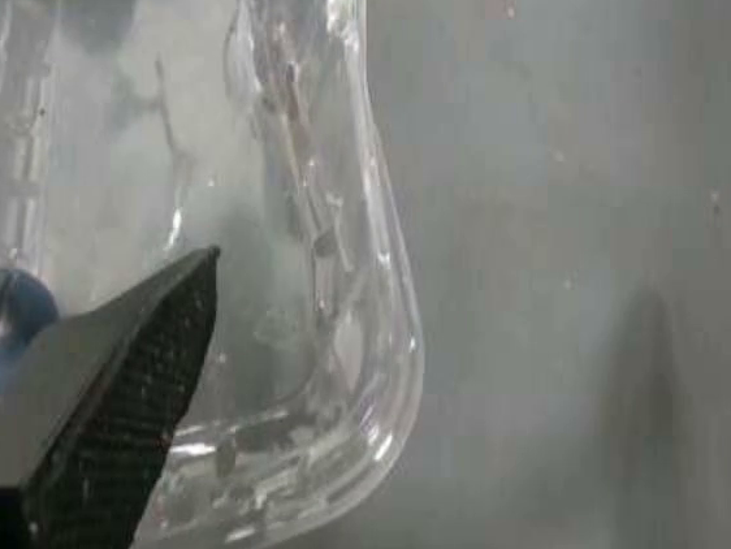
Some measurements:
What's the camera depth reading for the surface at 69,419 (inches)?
3.2 inches
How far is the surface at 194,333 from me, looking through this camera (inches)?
4.5 inches
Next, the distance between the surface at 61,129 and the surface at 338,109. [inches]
2.7 inches
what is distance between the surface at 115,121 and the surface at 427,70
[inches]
3.2 inches
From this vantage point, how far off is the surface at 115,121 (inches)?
6.5 inches
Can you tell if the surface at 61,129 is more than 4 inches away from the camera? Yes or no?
yes
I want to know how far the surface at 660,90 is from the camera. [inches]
6.5 inches
